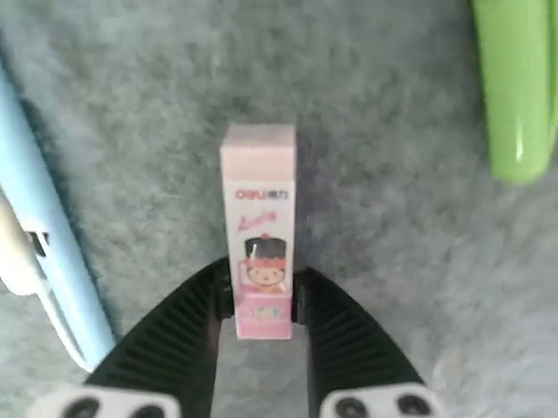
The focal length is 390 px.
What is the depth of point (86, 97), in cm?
9.5
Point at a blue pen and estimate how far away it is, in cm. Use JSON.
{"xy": [38, 219], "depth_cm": 10.4}
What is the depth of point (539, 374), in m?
0.14
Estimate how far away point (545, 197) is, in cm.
10.5
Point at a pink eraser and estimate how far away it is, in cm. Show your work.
Pixel: (259, 225)
Edges: (226, 232), (294, 232)
Size in the image = 294 - 226 = 68 px
Physical size ≈ 1.6 cm
Distance = focal length · physical size / size in the image = 390 · 1.6 / 68 = 9.2 cm
